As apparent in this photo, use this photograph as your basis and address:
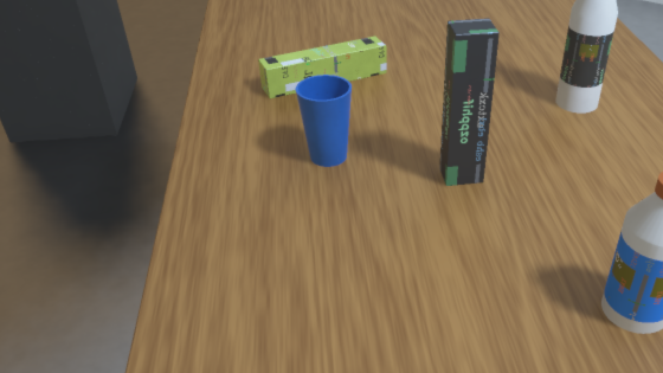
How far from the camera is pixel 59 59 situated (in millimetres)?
2487

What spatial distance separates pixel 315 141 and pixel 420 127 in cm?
16.9

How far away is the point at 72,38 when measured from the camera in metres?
2.443

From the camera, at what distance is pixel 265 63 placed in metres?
0.981

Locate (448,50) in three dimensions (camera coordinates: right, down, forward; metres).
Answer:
(0.128, -0.148, 0.720)

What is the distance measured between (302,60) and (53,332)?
1.264 m

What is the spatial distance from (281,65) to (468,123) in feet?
1.105

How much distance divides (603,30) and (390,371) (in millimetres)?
548

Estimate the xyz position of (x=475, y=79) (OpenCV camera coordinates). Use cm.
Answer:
(15.6, -11.6, 71.2)

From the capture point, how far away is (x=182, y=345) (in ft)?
2.028

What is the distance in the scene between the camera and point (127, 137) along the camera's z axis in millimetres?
2663

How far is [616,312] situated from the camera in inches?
23.35

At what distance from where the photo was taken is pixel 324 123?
79.6cm

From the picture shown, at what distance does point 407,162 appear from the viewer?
83.9cm

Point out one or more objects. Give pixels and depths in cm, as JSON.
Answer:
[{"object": "box", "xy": [468, 100], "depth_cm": 72.6}, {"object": "bottle", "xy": [652, 256], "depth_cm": 53.7}, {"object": "cup", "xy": [326, 117], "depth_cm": 79.1}]
